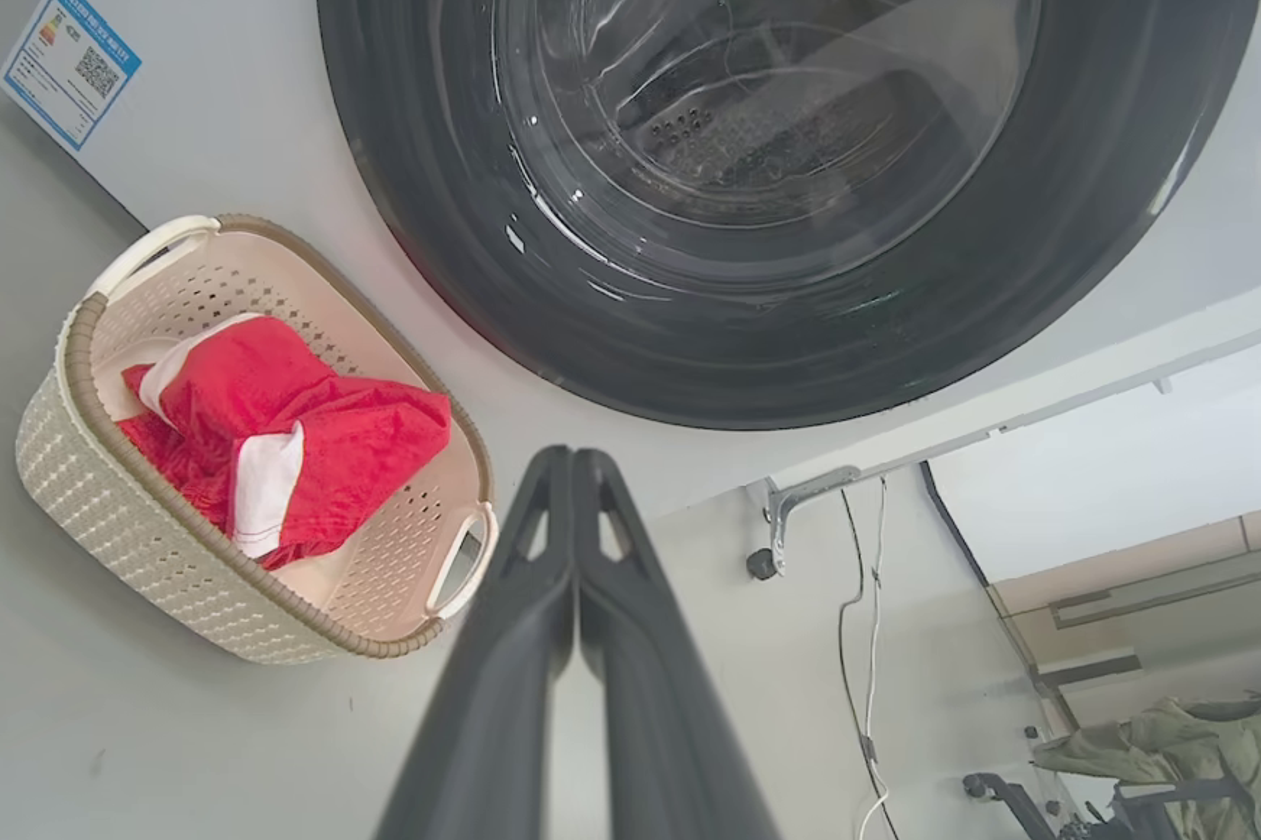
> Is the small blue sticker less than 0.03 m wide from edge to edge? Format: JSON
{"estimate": false}
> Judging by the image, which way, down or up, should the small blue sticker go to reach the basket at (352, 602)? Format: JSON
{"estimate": "down"}
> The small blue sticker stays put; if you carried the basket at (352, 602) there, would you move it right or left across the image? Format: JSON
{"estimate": "left"}
